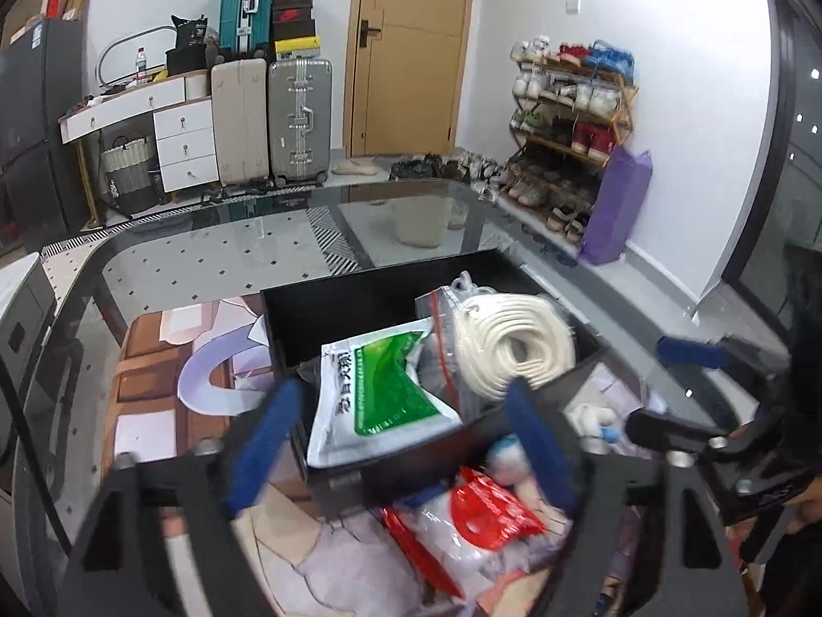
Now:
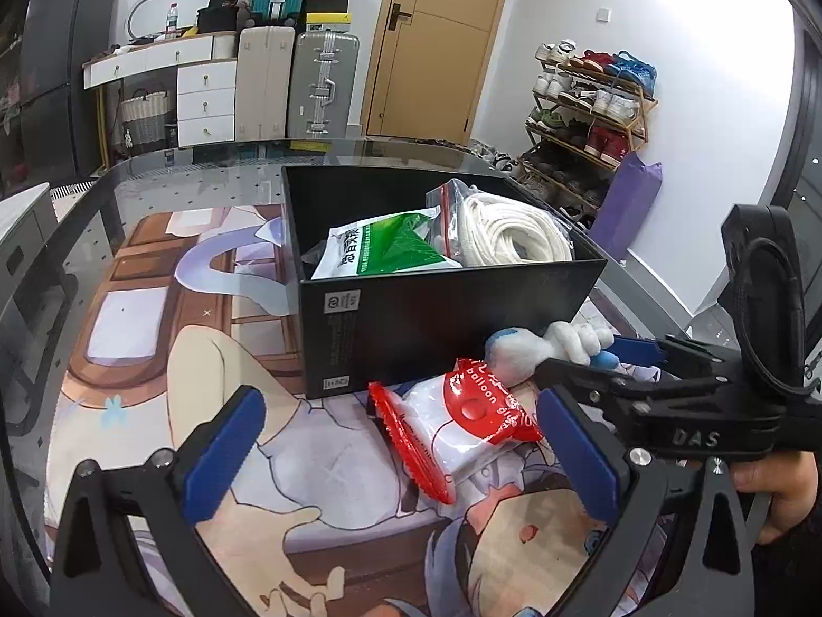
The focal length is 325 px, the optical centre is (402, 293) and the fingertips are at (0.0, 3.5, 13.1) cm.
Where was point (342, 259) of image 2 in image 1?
[339, 403]
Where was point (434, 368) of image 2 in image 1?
[441, 474]
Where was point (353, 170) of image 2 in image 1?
[336, 278]
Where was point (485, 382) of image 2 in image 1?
[488, 494]
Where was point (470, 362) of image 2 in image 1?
[473, 474]
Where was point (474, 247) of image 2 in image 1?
[468, 366]
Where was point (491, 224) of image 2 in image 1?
[486, 334]
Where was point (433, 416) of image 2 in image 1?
[441, 536]
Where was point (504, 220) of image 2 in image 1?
[501, 325]
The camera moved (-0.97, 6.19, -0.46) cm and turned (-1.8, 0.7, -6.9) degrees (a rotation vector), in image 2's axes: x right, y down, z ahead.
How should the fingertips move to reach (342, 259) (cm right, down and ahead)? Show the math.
In image 1: (339, 403)
Lens distortion: small
With the camera's turn undone = (339, 403) rotated by (1.8, -0.7, 6.9) degrees = (323, 384)
Shift in y = 384 - 259 = 125 px
Pixels from centre = 384 - 293 = 91 px
Depth = (focal length · move down - pixels from centre · move ahead) / shift = (325 · 6.19 - 91 · (-0.46)) / 125 = (2011.75 - (-41.86)) / 125 = 2053.61 / 125 = 16.4 cm
Right of the camera = (x - centre x) · depth / focal length = (342 - 402) · 16.4 / 325 = -3.0 cm
Down from the camera = (y - centre y) · depth / focal length = (259 - 293) · 16.4 / 325 = -1.7 cm
From the fingertips = (right, down, depth) - fingertips = (-3.0, -1.7, 16.4) - (0.0, 3.5, 13.1) = (-3.0, -5.2, 3.3) cm
If I closed now, would that point be between the fingertips? no
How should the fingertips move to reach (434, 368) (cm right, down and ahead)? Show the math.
In image 1: (441, 474)
Lens distortion: too large to triangulate
Estimated depth ≈ 17.0 cm
Right of the camera = (x - centre x) · depth / focal length = (434 - 402) · 17.0 / 325 = 1.7 cm
Down from the camera = (y - centre y) · depth / focal length = (368 - 293) · 17.0 / 325 = 3.9 cm
From the fingertips = (right, down, depth) - fingertips = (1.7, 3.9, 17.0) - (0.0, 3.5, 13.1) = (1.7, 0.4, 3.9) cm
If I closed now, would that point be between the fingertips? no
